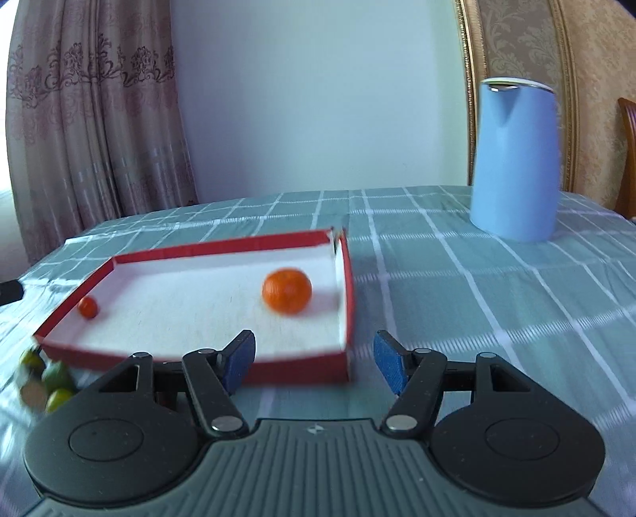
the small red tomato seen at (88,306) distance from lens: 269 mm
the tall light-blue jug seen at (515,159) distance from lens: 314 mm
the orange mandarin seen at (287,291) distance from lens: 250 mm
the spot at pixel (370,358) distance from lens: 206 mm
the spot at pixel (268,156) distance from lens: 1166 mm
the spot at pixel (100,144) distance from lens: 840 mm
